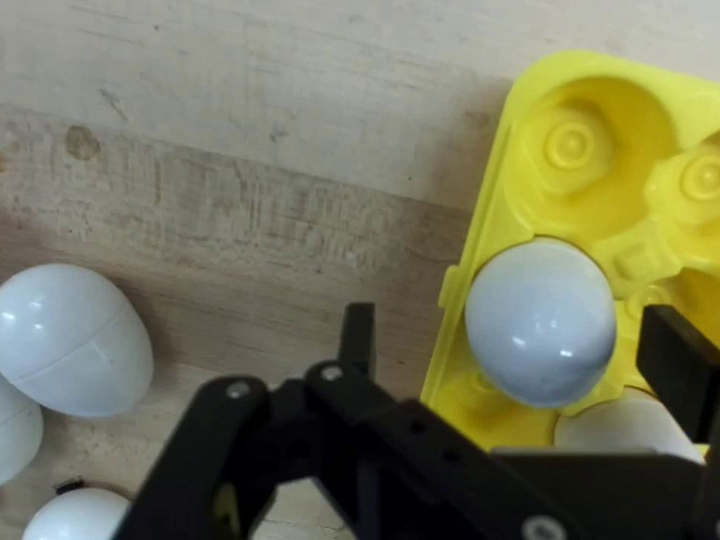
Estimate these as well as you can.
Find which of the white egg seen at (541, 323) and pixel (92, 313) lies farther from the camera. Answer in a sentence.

Comparing the white egg seen at (541, 323) with pixel (92, 313), the object at greater depth is pixel (92, 313).

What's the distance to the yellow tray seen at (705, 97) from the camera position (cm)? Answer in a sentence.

The yellow tray seen at (705, 97) is at a depth of 13.9 cm.

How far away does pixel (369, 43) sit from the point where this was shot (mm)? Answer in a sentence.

Pixel (369, 43) appears at a camera distance of 175 mm.

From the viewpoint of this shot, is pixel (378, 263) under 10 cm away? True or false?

false

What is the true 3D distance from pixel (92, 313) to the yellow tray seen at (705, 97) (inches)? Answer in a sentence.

Going straight from pixel (92, 313) to the yellow tray seen at (705, 97) covers 8.0 in.

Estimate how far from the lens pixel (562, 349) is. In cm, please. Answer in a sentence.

From the viewpoint of this photo, pixel (562, 349) is 14.4 cm away.

